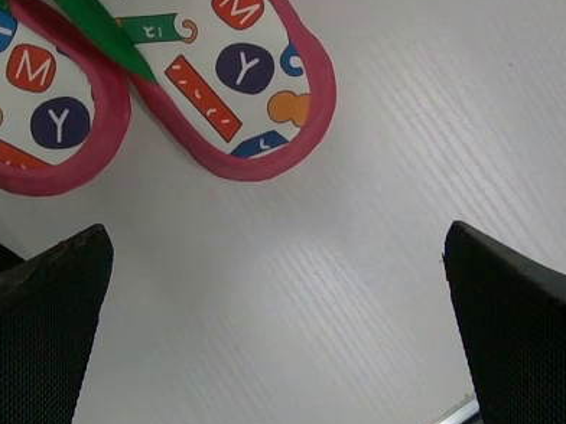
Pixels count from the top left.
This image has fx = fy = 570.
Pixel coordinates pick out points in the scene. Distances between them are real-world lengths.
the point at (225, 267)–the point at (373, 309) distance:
0.08 meters
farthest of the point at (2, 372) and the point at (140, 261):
the point at (140, 261)
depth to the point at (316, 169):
0.30 meters
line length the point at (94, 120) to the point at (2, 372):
0.18 meters
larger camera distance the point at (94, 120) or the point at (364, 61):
the point at (364, 61)
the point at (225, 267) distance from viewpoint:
0.31 meters
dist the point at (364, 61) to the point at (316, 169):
0.06 meters
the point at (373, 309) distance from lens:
0.32 meters
